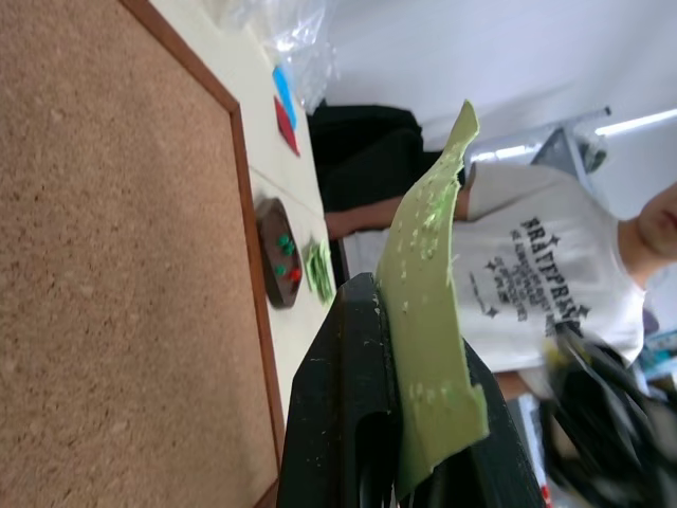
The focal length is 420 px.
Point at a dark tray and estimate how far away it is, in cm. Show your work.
Pixel: (271, 216)
Endpoints: (273, 198), (288, 307)
Apparent span = sqrt((288 - 273)**2 + (307 - 198)**2) = 110 px
Physical span ~ 10.2 cm
Distance from the camera = focal length * physical span / apparent span = 420 * 10.2 / 110 = 38.9 cm
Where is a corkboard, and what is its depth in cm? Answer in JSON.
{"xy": [134, 401], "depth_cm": 16.2}
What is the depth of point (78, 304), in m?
0.144
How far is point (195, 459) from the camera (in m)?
0.194
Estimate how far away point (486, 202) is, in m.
0.905
